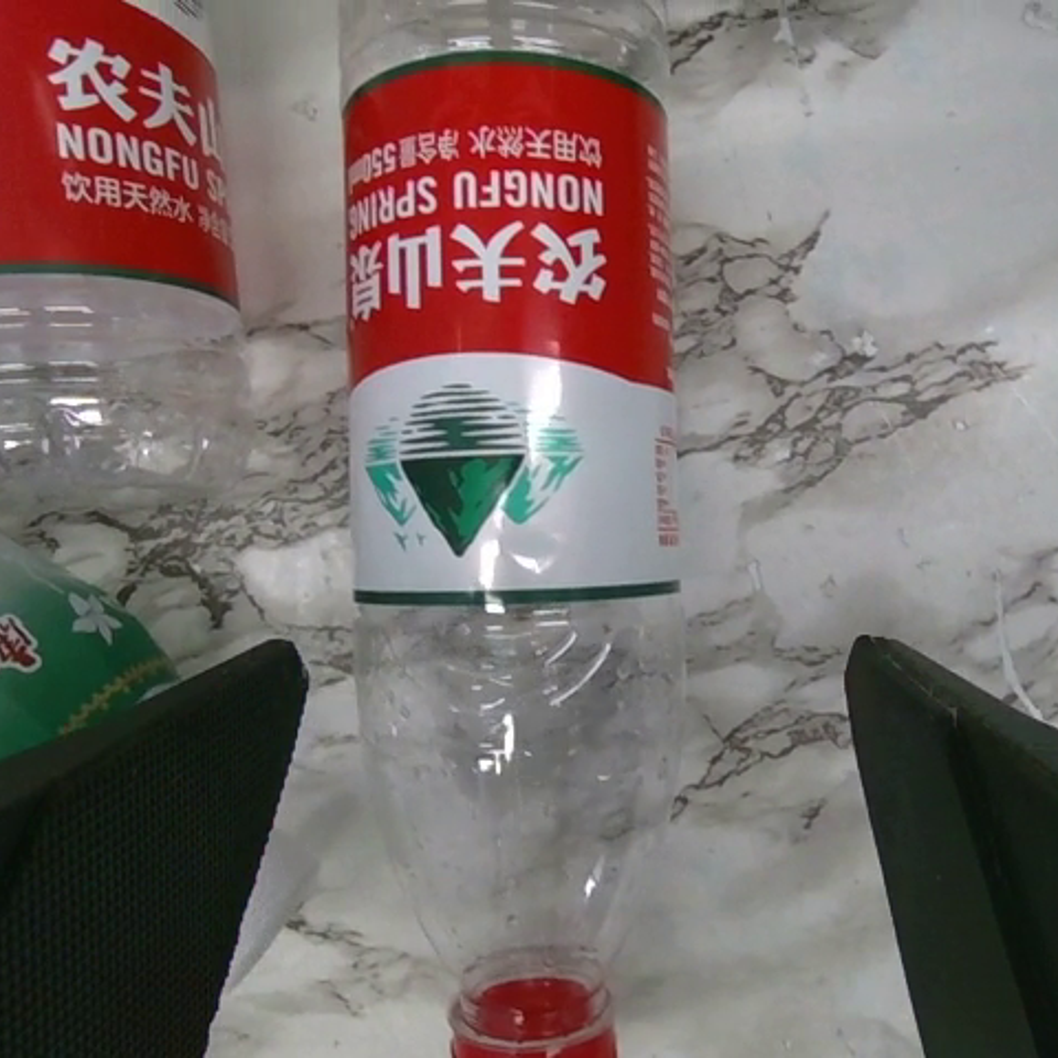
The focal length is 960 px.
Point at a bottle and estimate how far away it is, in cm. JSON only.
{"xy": [516, 534], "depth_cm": 15.7}
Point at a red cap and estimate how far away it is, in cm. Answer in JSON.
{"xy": [536, 1015], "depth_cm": 18.3}
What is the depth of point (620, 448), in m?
0.165
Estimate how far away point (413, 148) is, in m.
0.161
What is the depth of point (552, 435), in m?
0.158
